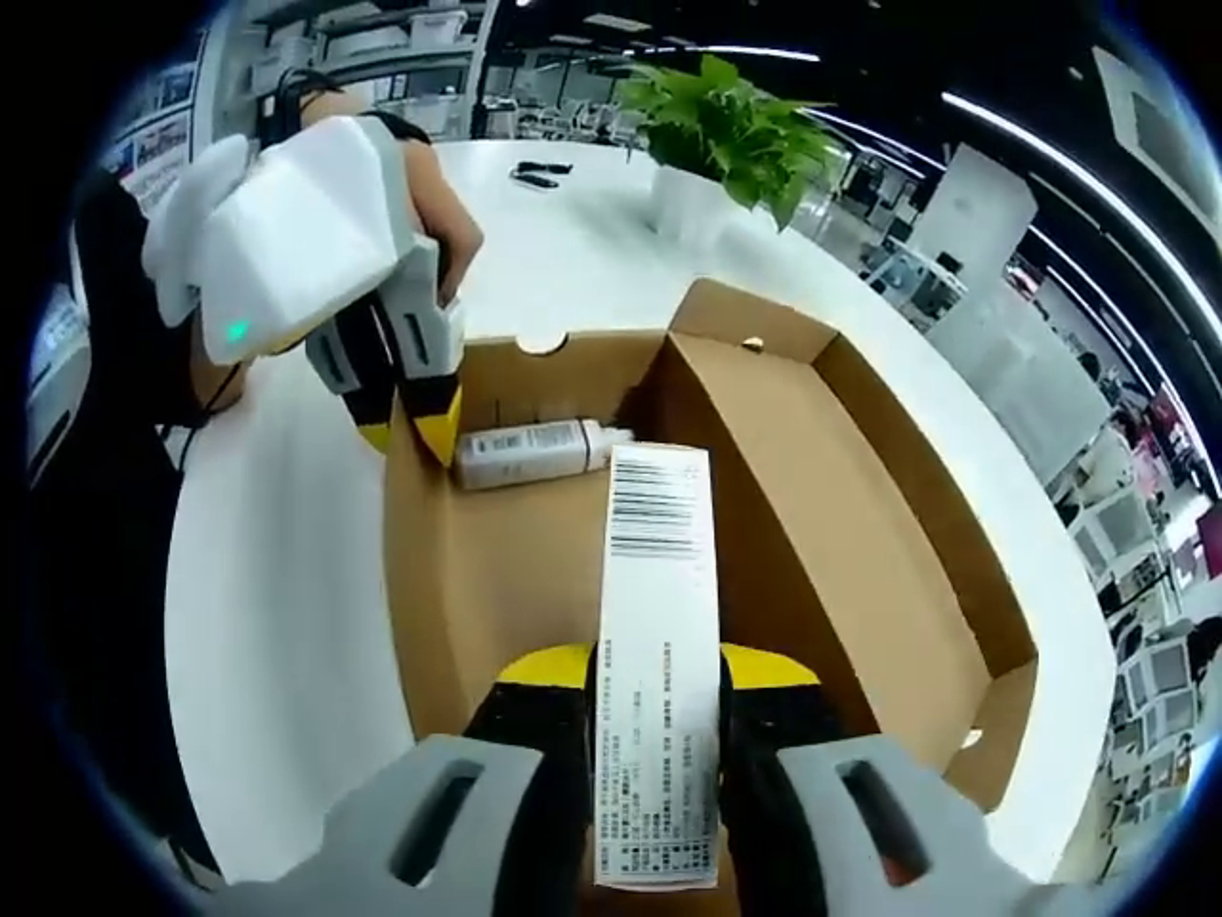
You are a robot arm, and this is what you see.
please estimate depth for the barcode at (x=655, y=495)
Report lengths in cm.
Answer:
10.2 cm or so.
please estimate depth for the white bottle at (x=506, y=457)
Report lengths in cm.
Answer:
22.5 cm or so.
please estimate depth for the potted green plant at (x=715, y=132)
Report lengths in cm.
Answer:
42.1 cm or so.
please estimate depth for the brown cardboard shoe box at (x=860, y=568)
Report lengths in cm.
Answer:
17.0 cm or so.
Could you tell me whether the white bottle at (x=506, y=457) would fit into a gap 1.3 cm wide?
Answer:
No
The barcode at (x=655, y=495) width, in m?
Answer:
Maybe 0.021 m.
